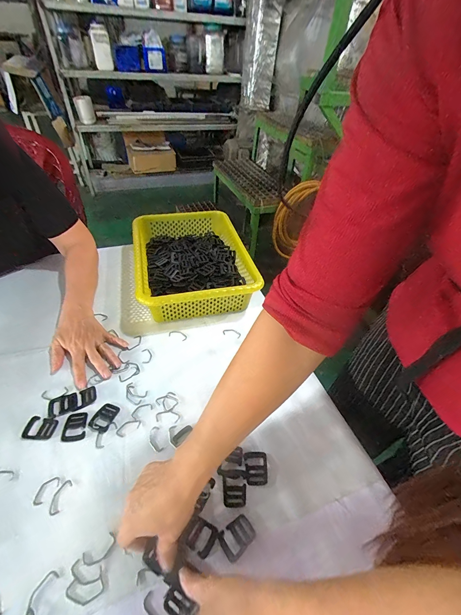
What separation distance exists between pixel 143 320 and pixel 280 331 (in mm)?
412

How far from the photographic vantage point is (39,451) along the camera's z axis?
1.287 ft

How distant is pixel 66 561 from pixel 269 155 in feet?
7.749

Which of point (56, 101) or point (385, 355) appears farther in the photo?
point (56, 101)

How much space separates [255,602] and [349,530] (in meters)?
0.178

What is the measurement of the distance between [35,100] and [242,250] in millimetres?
2009

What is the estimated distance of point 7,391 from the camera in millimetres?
455

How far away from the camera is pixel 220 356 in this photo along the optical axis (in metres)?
0.537

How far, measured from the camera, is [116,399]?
459mm

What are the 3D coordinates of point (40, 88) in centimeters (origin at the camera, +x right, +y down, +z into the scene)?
(-112.9, -130.4, 164.9)

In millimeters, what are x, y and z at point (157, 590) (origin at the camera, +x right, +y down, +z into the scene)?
(-80, 307, 302)

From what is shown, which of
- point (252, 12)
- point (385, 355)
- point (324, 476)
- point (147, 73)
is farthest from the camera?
point (147, 73)

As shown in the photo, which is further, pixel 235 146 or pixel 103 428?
pixel 235 146

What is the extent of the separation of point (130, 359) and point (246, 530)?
1.068 ft

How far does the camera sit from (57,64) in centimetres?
170.6

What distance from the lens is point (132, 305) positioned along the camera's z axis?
0.626 metres

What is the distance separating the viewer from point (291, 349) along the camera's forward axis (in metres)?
0.258

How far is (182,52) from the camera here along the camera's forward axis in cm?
205.9

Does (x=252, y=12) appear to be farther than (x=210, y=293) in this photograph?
Yes

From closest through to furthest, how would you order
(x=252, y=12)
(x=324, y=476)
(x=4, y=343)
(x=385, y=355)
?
(x=324, y=476), (x=385, y=355), (x=4, y=343), (x=252, y=12)

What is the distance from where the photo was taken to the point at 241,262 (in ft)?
2.188

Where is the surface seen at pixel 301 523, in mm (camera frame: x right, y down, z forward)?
(91, 275, 354)

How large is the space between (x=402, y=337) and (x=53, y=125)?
8.118ft
